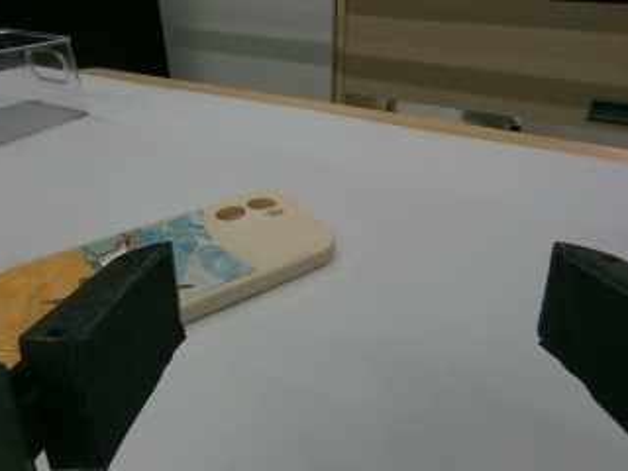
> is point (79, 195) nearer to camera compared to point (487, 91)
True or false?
true
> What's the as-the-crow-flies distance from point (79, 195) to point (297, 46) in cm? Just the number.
136.5
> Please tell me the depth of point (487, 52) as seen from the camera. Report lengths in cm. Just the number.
127.8
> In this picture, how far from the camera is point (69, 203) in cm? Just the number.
29.5
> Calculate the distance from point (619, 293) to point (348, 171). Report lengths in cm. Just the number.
27.1
